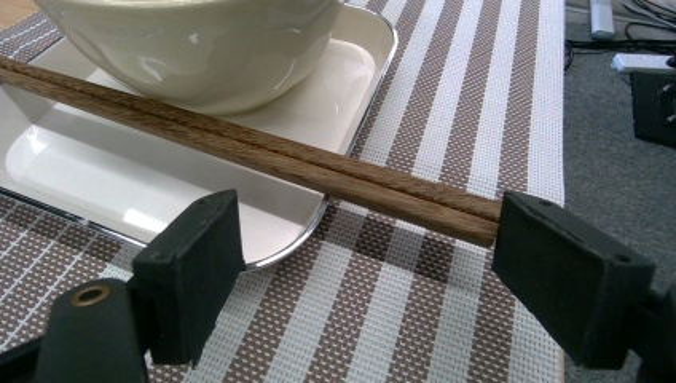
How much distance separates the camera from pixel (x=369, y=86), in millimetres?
168 millimetres
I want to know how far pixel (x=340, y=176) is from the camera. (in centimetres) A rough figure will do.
11 centimetres
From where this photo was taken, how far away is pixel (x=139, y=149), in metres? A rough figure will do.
0.15 metres
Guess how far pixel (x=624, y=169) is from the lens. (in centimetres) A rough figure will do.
87 centimetres
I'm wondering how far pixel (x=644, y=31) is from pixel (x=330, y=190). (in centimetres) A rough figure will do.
158 centimetres
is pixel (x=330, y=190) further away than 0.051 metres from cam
yes
